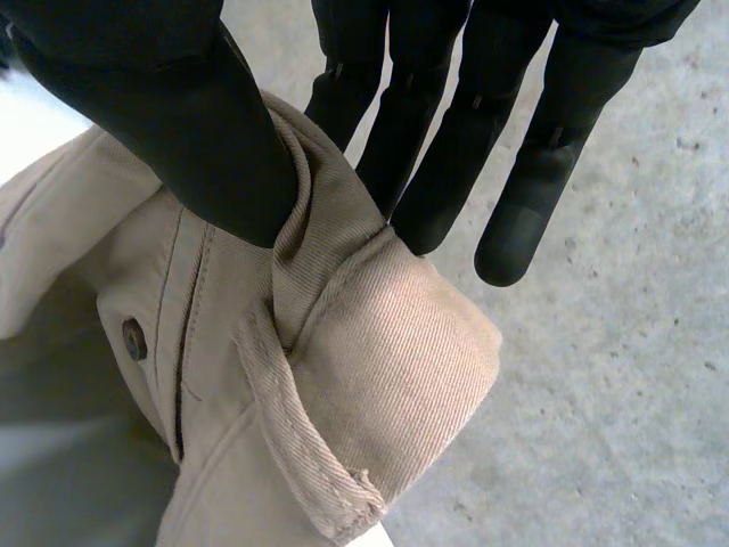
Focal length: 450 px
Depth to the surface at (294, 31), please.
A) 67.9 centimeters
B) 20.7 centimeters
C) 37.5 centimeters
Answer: A
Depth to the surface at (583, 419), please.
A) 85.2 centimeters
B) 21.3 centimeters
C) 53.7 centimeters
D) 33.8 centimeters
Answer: C
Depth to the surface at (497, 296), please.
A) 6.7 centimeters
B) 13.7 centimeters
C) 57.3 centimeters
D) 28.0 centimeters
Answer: C
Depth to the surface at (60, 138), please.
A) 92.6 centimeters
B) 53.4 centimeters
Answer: B
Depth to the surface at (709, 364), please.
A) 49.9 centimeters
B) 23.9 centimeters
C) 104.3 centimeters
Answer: A
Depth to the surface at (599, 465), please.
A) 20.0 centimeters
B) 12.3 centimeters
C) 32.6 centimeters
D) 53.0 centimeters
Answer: D
